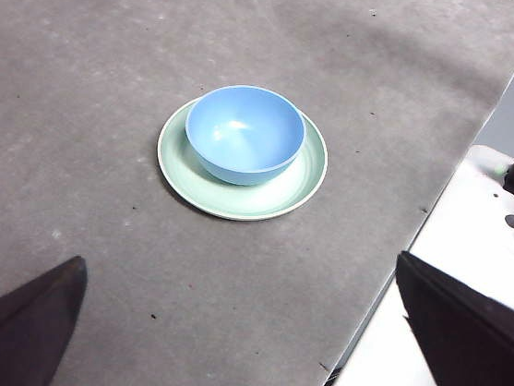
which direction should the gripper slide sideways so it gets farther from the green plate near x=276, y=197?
left
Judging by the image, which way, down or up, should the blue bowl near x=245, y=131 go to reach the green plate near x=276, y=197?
down
